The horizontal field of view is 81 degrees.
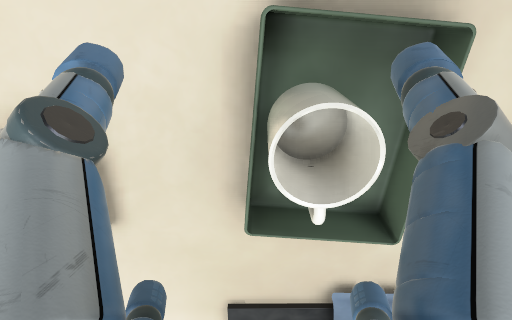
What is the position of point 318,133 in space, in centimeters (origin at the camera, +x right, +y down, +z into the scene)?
(6.5, -2.8, 31.0)

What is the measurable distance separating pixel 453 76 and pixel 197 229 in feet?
1.374

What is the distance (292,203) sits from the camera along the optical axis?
0.432 metres

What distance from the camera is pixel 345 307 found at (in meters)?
0.490

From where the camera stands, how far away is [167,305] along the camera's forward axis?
1.736 feet

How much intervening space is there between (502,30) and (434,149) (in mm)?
385

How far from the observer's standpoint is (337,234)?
0.386 meters

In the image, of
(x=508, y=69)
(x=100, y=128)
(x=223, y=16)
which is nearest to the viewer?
(x=100, y=128)

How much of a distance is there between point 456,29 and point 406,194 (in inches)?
7.35

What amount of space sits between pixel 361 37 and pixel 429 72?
26.9 cm

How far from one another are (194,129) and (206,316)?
0.359 metres

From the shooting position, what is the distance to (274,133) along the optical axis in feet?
0.749

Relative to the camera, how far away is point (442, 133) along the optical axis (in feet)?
0.237

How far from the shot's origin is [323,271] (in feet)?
1.620

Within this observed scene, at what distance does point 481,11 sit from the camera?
329 mm

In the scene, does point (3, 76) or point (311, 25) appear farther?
point (3, 76)

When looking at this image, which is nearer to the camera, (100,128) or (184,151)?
(100,128)

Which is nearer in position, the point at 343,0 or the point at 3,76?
the point at 343,0

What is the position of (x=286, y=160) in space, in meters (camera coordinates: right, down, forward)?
(0.031, 0.001, 0.303)

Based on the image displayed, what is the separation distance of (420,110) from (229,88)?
0.300 m

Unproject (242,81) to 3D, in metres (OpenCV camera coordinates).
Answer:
(-0.016, -0.096, 0.362)

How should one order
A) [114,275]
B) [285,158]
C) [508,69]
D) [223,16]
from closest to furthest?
[114,275]
[285,158]
[223,16]
[508,69]

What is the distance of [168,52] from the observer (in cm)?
34.8
